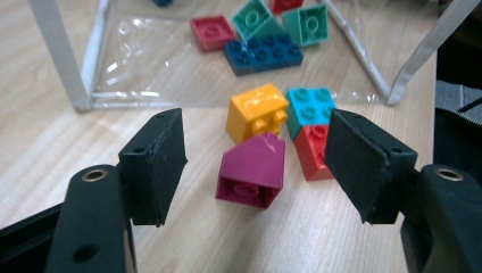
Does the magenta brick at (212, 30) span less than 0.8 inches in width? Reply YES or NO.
NO
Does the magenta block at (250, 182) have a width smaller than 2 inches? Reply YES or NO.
YES
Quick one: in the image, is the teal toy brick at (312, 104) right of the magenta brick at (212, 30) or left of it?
right
